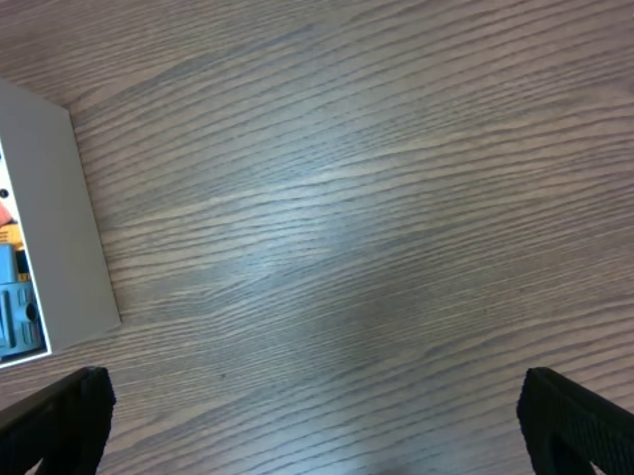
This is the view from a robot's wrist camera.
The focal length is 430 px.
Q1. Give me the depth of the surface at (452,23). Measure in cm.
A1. 35.1

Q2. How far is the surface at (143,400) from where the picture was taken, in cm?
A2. 35.8

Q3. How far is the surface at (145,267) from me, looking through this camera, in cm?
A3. 35.8

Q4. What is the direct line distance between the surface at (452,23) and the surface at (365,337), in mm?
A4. 267

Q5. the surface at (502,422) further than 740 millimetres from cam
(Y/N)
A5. N.

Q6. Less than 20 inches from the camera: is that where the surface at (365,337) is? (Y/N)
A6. Y.

